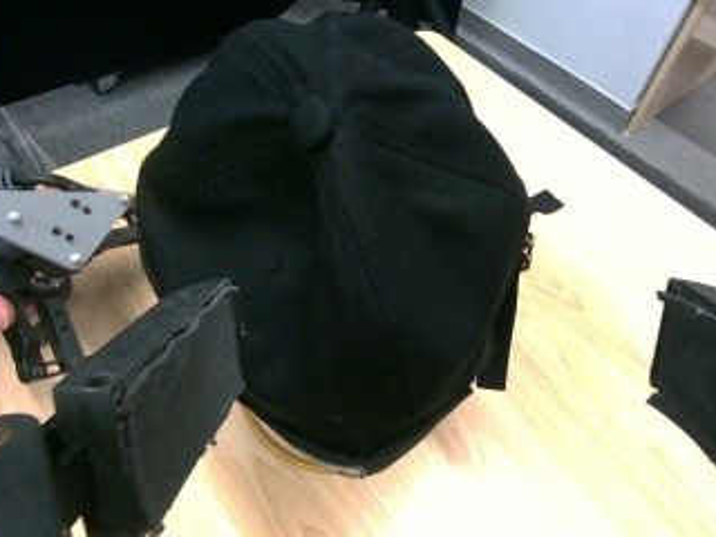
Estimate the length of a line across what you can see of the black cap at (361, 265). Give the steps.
Actual span ≈ 16.9 cm
Edge pixels: (215, 54), (457, 403)
Apparent span = √((457 − 215)² + (403 − 54)²) = 425 px
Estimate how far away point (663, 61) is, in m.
1.338
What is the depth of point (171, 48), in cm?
142.1
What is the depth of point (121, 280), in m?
0.400
